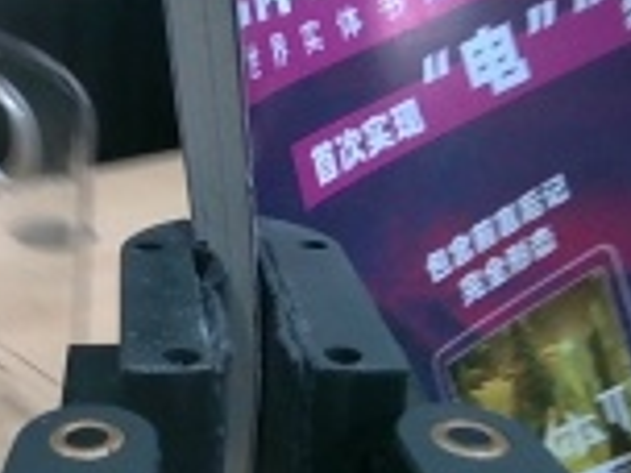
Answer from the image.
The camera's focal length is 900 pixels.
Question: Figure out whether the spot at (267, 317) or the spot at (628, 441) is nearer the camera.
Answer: spot at (267, 317)

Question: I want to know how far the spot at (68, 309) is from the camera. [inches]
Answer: 17.5

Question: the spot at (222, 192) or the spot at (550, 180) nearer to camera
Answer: spot at (222, 192)

